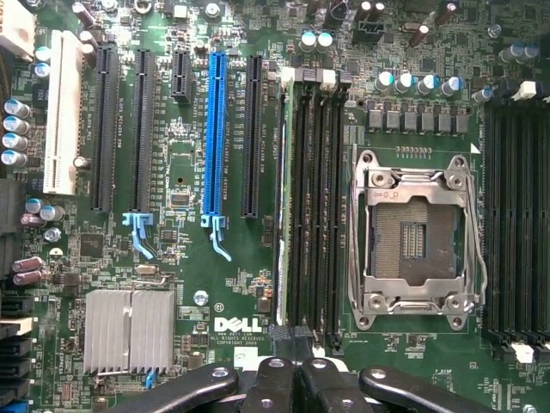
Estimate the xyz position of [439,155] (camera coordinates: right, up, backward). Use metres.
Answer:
(0.099, 0.033, -0.201)

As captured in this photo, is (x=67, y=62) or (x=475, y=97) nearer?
(x=67, y=62)

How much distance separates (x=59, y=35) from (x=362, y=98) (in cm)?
16.8

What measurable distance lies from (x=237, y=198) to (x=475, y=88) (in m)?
0.159

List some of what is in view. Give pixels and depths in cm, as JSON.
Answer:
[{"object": "thin green strip", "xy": [284, 215], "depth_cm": 19.0}, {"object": "socket", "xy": [418, 227], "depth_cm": 19.7}]

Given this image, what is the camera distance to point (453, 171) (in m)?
0.198

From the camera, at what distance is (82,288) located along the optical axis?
186 millimetres

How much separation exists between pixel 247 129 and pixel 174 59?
0.180 ft

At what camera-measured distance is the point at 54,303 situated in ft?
0.606

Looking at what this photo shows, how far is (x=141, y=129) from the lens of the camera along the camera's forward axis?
7.32 inches

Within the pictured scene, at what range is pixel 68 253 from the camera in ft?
0.611

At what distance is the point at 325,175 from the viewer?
0.194 meters

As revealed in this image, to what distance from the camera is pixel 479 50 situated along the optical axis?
20.5 cm

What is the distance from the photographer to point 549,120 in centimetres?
20.4

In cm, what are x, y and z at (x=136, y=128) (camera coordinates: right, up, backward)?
(-7.6, 4.5, -18.6)

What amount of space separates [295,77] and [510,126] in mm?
134
